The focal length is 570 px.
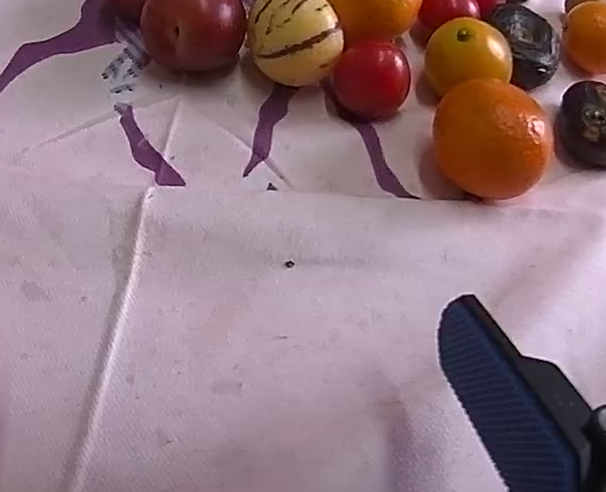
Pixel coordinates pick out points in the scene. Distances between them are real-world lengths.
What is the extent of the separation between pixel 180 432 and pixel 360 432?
4.9 centimetres

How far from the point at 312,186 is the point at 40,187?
0.094 m

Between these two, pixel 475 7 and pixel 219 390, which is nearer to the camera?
pixel 219 390

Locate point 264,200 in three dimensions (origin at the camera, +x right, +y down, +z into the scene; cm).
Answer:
(-1.2, -1.5, 18.5)

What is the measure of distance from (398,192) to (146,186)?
89 mm

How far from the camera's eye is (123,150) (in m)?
0.192

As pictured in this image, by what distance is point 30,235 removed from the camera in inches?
6.57

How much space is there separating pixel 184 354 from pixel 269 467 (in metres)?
0.041

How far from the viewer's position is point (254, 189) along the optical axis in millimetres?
193

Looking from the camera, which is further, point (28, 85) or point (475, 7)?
point (475, 7)

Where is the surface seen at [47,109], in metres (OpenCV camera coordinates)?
(-0.098, -0.051, 0.196)

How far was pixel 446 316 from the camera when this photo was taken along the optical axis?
12.0 cm

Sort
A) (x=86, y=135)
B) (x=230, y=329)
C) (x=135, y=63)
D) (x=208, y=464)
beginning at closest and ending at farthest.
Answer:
(x=208, y=464), (x=230, y=329), (x=86, y=135), (x=135, y=63)

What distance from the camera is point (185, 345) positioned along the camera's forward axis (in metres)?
0.159

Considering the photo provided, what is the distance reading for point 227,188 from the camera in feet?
0.626

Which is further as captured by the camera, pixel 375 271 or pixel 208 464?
pixel 375 271

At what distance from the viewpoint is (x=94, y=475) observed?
13.5 centimetres

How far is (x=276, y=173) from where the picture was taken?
0.644 feet

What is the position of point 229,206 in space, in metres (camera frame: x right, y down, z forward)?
(-0.024, -0.013, 0.182)

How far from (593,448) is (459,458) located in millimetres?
81

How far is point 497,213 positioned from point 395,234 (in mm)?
41

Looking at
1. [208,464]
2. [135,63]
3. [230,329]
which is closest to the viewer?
[208,464]

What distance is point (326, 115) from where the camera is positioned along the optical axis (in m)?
0.214
